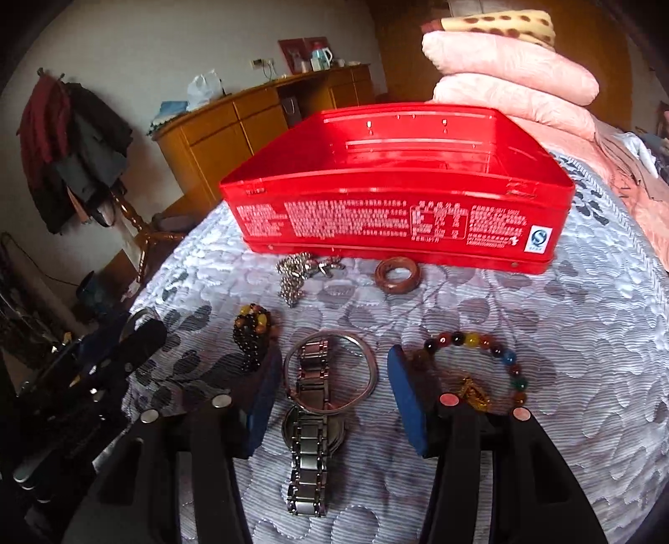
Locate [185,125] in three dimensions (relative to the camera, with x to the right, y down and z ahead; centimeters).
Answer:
(-83.5, -89.4, 105.1)

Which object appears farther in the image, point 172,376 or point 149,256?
point 149,256

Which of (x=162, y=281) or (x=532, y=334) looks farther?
(x=162, y=281)

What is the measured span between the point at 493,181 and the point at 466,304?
0.07 m

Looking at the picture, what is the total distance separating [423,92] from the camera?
2.81 metres

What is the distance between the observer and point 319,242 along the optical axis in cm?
18.1

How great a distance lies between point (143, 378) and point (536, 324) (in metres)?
0.27

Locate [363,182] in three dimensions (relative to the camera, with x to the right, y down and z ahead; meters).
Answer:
(0.016, -0.057, 0.134)

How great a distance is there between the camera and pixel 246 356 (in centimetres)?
13.1

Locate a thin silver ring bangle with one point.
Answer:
(368,364)

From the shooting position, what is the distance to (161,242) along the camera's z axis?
138.0 cm

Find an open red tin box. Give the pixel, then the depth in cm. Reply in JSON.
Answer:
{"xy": [393, 209], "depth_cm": 14.2}

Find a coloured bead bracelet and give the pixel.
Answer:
(473, 339)

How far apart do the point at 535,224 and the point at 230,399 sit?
0.565 feet

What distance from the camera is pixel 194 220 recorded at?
1.52 m

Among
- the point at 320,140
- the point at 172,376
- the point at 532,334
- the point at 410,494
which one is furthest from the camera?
the point at 320,140

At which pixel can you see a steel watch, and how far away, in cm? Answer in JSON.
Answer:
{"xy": [312, 452], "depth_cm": 9.4}

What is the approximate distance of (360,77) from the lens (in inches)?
79.23

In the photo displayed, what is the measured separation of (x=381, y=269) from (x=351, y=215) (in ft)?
0.13

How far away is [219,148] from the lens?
1284 millimetres

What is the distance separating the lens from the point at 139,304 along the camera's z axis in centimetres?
20.7
